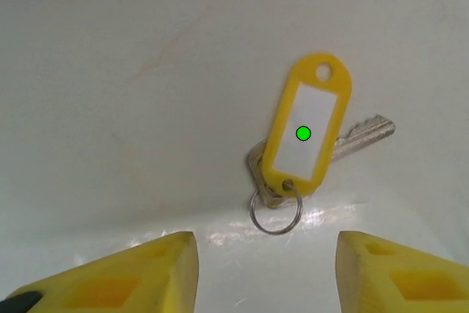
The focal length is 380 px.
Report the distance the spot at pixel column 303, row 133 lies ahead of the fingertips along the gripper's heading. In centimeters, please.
about 4.1 cm

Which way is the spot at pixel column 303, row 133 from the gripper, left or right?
right

